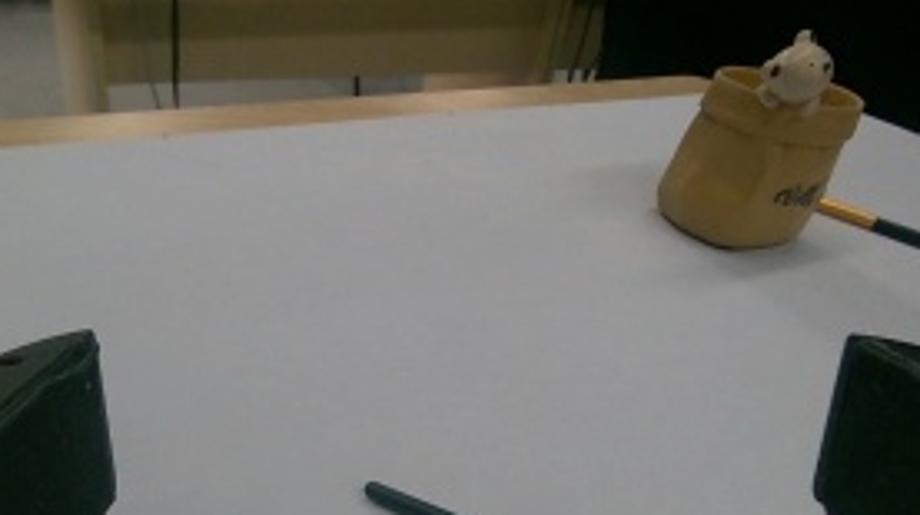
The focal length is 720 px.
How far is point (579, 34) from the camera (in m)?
1.930
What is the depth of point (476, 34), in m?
1.848
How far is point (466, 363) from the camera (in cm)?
27.4
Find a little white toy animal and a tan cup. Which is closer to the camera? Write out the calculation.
Little white toy animal: at (795, 74), depth ≈ 32.4 cm
Tan cup: at (748, 174), depth ≈ 35.8 cm
Comparison: 32.4 < 35.8
Answer: little white toy animal
